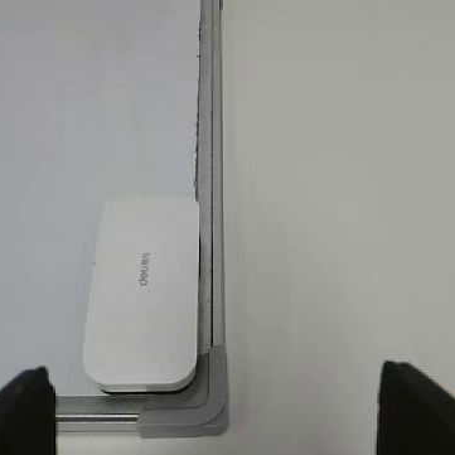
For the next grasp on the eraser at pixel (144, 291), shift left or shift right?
Left
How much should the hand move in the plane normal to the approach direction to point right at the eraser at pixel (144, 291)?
3.5 centimetres to the left, 7.7 centimetres down
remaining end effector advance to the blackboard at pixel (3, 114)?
Approx. 37.9 centimetres
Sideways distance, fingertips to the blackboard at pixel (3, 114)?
15.0 centimetres to the left
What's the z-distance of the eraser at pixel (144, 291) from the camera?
Approx. 34.7 centimetres
